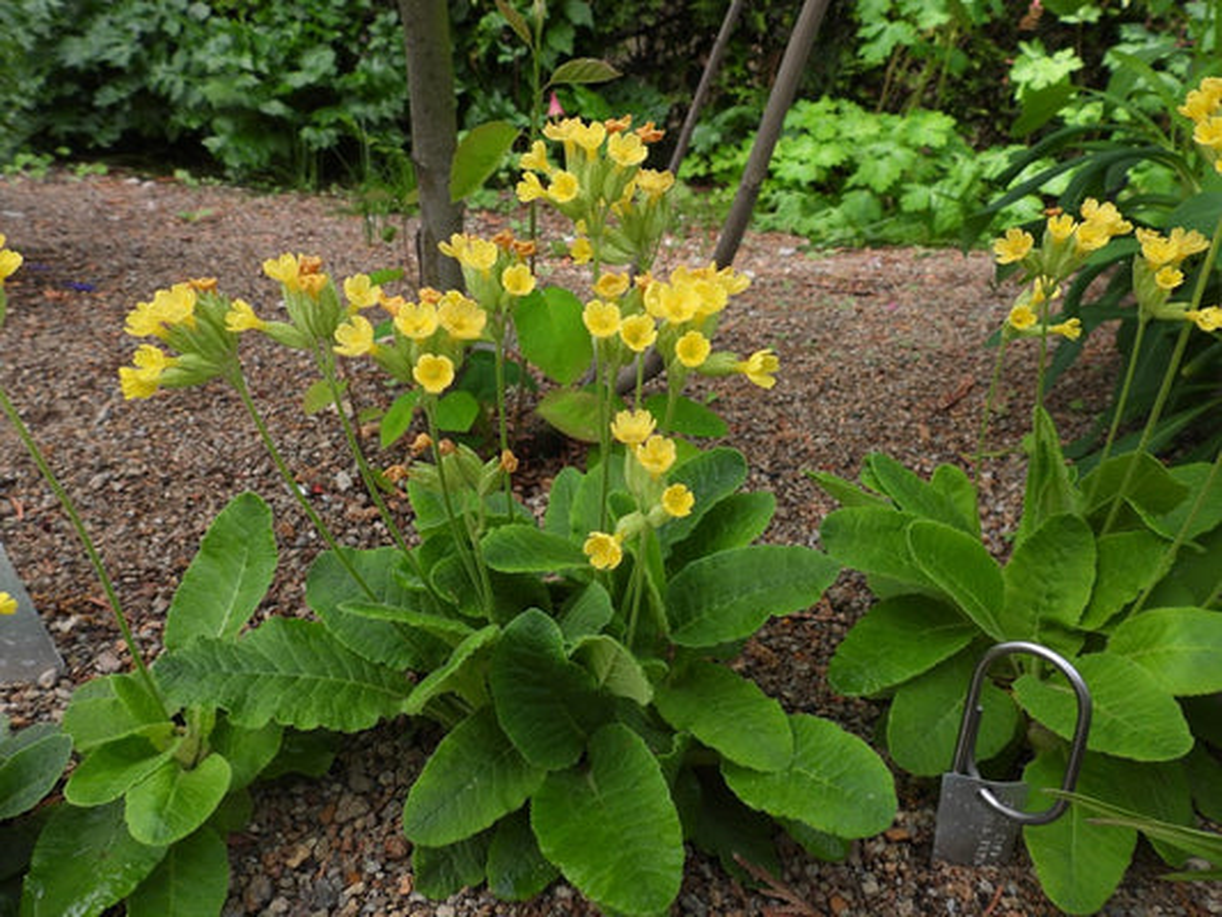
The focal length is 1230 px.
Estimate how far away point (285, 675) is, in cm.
46.9
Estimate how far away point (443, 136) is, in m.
0.670
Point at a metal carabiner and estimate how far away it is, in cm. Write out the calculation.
Location: (975, 718)
Edge pixels: (1021, 824), (1023, 643)
Apparent size = √((1023 - 1021)² + (824 - 643)²) = 181 px
Actual size ≈ 6.7 cm
Distance = focal length × actual size / apparent size = 1230 × 6.7 / 181 = 45.5 cm
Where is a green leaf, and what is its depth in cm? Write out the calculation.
Location: (285, 679)
Edge pixels: (159, 665), (406, 691)
Apparent size = √((406 - 159)² + (691 - 665)²) = 248 px
Actual size ≈ 9.5 cm
Distance = focal length × actual size / apparent size = 1230 × 9.5 / 248 = 47.1 cm
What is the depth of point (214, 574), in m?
0.519
